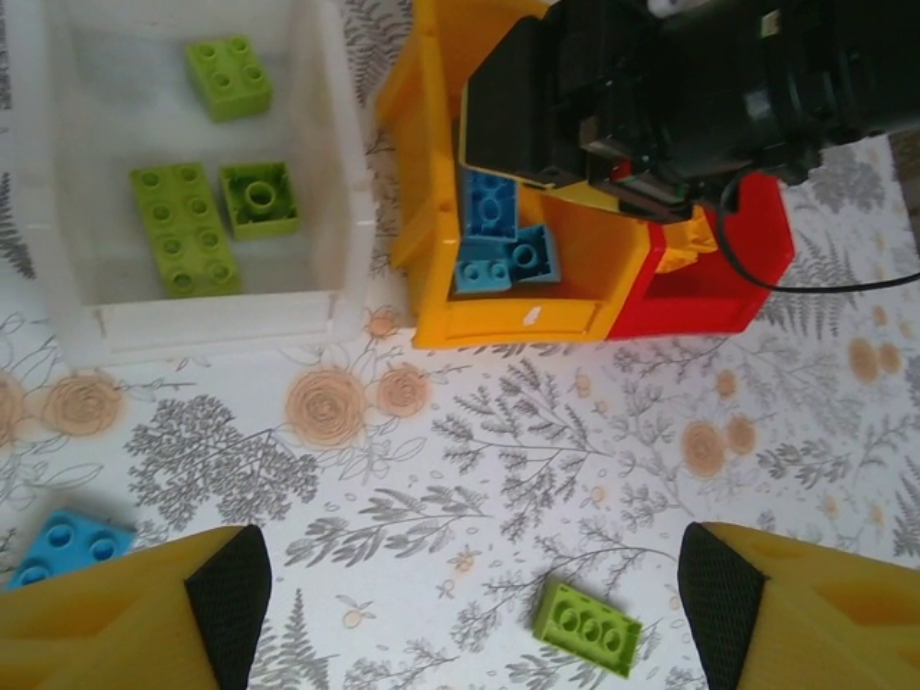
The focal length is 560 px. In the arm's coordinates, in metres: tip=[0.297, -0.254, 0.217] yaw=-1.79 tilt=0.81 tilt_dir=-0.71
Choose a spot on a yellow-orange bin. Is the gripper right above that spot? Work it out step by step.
Yellow-orange bin: at (503, 319)
Where the gripper would land: (289, 510)
Offset right in the picture ≈ 0.098 m
Offset up in the picture ≈ 0.096 m
Picture right, in the arm's axes = (cos(yaw), sin(yaw)) = (cos(-1.79), sin(-1.79)) = (-0.217, -0.976)
Picture up, in the arm's axes = (-sin(yaw), cos(yaw)) = (0.976, -0.217)
Move = offset right × picture right + offset up × picture up = 0.098 × (-0.217, -0.976) + 0.096 × (0.976, -0.217) = (0.072, -0.116) m
New position = tip + move = (0.297, -0.254) + (0.072, -0.116) = (0.369, -0.370) m
Distance to move = √(0.072² + (-0.116)²) = 0.137 m
Lined up (within 0.02 m)? 0.137 ≥ 0.02, so no
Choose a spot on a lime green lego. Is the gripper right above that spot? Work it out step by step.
Lime green lego: at (587, 627)
Where the gripper would land: (289, 510)
Offset right in the picture ≈ 0.166 m
Offset up in the picture ≈ -0.069 m
Picture right, in the arm's axes = (cos(yaw), sin(yaw)) = (cos(-1.79), sin(-1.79)) = (-0.217, -0.976)
Picture up, in the arm's axes = (-sin(yaw), cos(yaw)) = (0.976, -0.217)
Move = offset right × picture right + offset up × picture up = 0.166 × (-0.217, -0.976) + (-0.069) × (0.976, -0.217) = (-0.103, -0.147) m
New position = tip + move = (0.297, -0.254) + (-0.103, -0.147) = (0.194, -0.401) m
Distance to move = √((-0.103)² + (-0.147)²) = 0.179 m
Lined up (within 0.02 m)? 0.179 ≥ 0.02, so no
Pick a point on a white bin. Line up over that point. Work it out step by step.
White bin: at (345, 216)
Where the gripper would land: (289, 510)
Offset right in the picture ≈ 0.005 m
Offset up in the picture ≈ 0.122 m
Picture right, in the arm's axes = (cos(yaw), sin(yaw)) = (cos(-1.79), sin(-1.79)) = (-0.217, -0.976)
Picture up, in the arm's axes = (-sin(yaw), cos(yaw)) = (0.976, -0.217)
Move = offset right × picture right + offset up × picture up = 0.005 × (-0.217, -0.976) + 0.122 × (0.976, -0.217) = (0.118, -0.031) m
New position = tip + move = (0.297, -0.254) + (0.118, -0.031) = (0.415, -0.285) m
Distance to move = √(0.118² + (-0.031)²) = 0.122 m
Lined up already (within 0.02 m)? 0.122 ≥ 0.02, so no
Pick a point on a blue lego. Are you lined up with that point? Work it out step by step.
Blue lego: at (65, 544)
Where the gripper would land: (289, 510)
Offset right in the picture ≈ -0.087 m
Offset up in the picture ≈ -0.009 m
Picture right, in the arm's axes = (cos(yaw), sin(yaw)) = (cos(-1.79), sin(-1.79)) = (-0.217, -0.976)
Picture up, in the arm's axes = (-sin(yaw), cos(yaw)) = (0.976, -0.217)
Move = offset right × picture right + offset up × picture up = -0.087 × (-0.217, -0.976) + (-0.009) × (0.976, -0.217) = (0.010, 0.087) m
New position = tip + move = (0.297, -0.254) + (0.010, 0.087) = (0.307, -0.167) m
Distance to move = √(0.010² + 0.087²) = 0.088 m
Lined up (within 0.02 m)? 0.088 ≥ 0.02, so no
